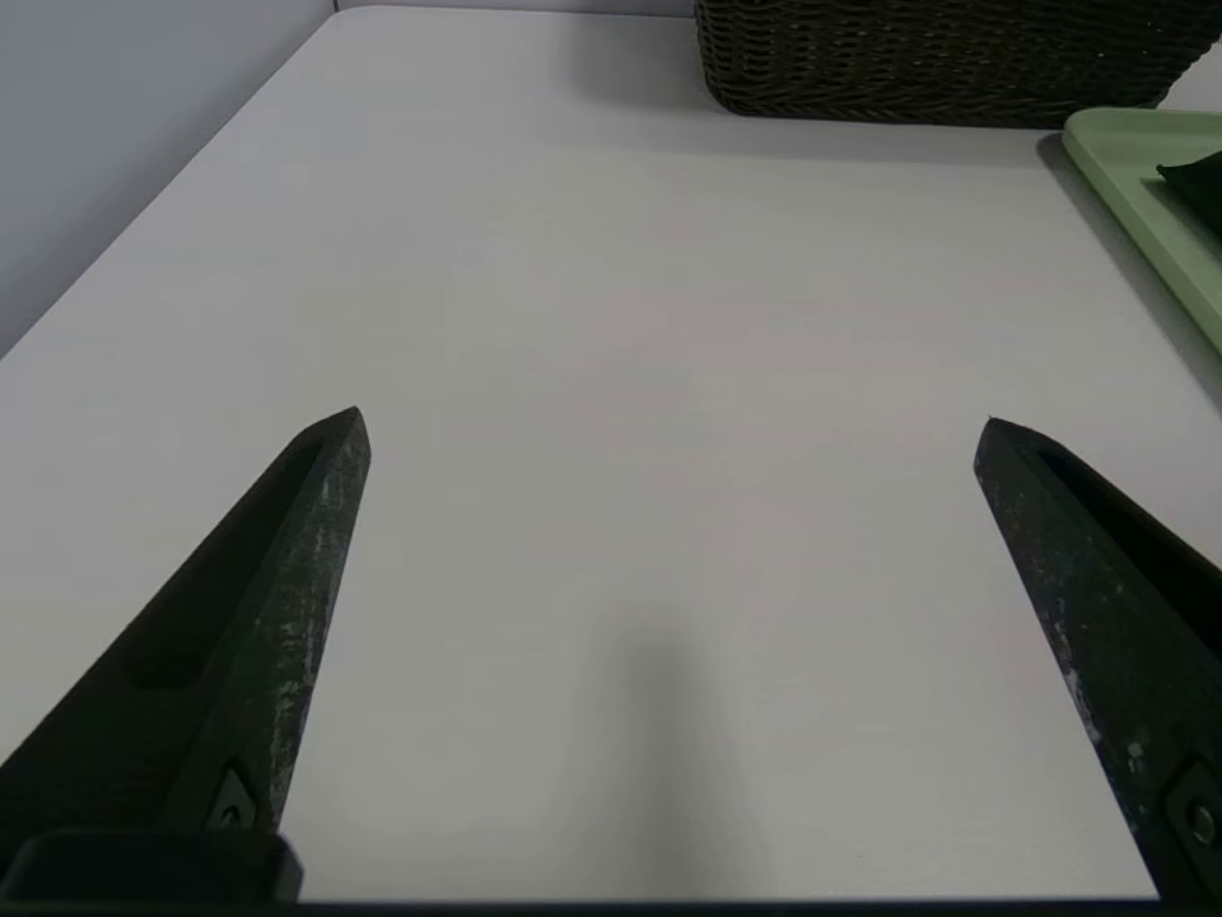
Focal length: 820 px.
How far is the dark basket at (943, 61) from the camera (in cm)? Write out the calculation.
True size: about 23.7 cm
Edge pixels: (703, 63), (1190, 63)
Size in pixels = 1190 - 703 = 487 px
Depth = focal length * true size / size in pixels = 820 * 23.7 / 487 = 39.9 cm
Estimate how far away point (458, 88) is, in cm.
45.6
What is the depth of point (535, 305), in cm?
30.8
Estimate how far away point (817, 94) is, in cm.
42.2
